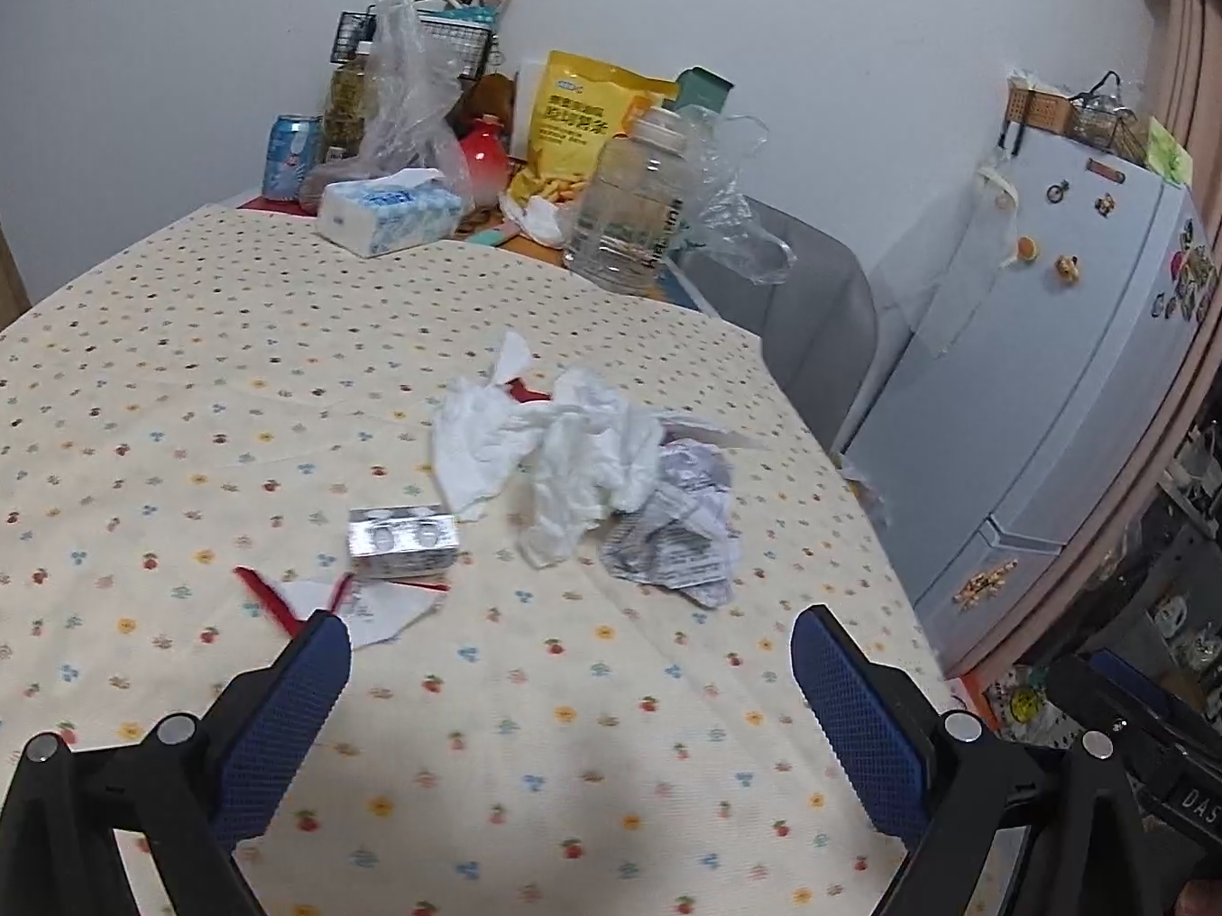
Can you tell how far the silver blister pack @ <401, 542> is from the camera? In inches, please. 8.2 in.
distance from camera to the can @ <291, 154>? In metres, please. 0.553 m.
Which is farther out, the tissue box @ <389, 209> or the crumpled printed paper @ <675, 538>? The tissue box.
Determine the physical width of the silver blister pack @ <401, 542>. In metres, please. 0.030 m.
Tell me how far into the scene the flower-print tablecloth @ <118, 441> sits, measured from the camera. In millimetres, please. 221 mm.
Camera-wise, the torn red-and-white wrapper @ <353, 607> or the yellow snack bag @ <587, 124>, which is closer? The torn red-and-white wrapper.
